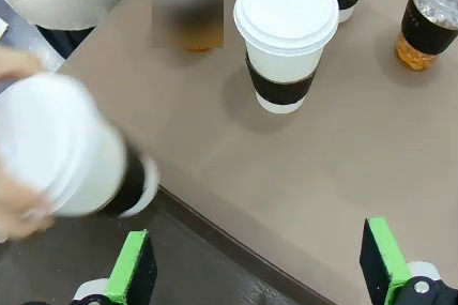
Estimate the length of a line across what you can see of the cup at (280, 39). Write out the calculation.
Real size ~ 8.3 cm
Edge pixels: (246, 49), (338, 23)
Apparent size = sqrt((338 - 246)**2 + (49 - 23)**2) = 96 px
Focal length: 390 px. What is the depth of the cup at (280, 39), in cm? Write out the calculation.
Distance = focal length * real size / apparent size = 390 * 8.3 / 96 = 33.7 cm
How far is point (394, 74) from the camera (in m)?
0.449
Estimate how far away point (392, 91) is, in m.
0.441
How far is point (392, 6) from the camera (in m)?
0.489
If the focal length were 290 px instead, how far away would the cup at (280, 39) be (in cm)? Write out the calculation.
Distance = focal length * real size / apparent size = 290 * 8.3 / 96 = 25.1 cm
